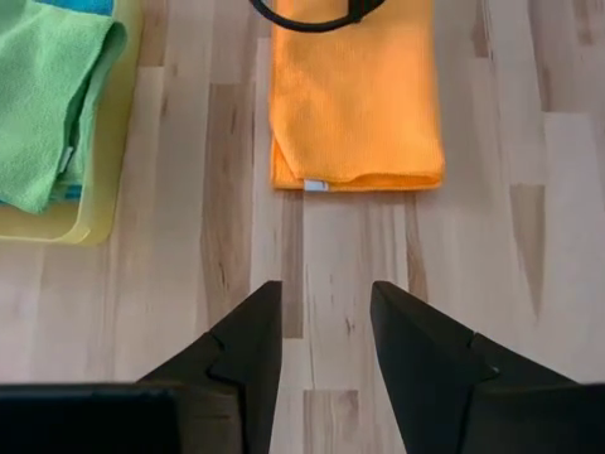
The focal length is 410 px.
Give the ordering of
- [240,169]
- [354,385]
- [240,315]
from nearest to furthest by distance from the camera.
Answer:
1. [240,315]
2. [354,385]
3. [240,169]

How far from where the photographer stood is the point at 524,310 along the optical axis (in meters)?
0.345

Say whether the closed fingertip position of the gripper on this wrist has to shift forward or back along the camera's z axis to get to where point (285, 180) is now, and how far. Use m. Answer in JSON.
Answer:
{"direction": "forward", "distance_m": 0.241}

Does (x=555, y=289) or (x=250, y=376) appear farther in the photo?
(x=555, y=289)

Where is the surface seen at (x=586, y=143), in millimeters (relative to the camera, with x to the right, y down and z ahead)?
(261, -77, 377)

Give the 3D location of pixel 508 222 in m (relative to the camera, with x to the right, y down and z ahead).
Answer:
(0.181, -0.004, 0.361)

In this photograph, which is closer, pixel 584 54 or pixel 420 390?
pixel 420 390

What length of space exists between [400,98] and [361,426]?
0.914 feet

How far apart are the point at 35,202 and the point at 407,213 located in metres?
0.300

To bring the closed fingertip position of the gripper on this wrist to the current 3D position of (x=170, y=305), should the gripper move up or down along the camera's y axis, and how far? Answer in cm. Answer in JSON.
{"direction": "down", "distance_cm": 4.6}

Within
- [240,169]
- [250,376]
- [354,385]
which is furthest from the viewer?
[240,169]

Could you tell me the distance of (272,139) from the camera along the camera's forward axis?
0.373 metres

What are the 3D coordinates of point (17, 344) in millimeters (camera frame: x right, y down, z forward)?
(-238, 98, 331)

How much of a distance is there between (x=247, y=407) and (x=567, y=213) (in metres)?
0.390

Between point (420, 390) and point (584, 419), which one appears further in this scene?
point (420, 390)

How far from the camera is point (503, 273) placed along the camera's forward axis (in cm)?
35.2

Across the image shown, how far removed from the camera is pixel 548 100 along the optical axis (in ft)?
1.265

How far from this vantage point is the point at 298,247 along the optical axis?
0.355m

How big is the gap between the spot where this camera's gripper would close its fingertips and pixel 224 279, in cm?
25.1

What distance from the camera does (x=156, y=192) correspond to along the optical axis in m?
0.362

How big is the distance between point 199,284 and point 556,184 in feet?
1.078

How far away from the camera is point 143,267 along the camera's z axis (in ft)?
1.141

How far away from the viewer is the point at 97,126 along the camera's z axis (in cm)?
31.9

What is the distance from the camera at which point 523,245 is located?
35.7 centimetres

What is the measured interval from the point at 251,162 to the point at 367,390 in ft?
0.720

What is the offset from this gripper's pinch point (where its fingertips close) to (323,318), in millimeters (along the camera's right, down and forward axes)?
(9, 57, 233)

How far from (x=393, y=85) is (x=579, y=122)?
7.07 inches
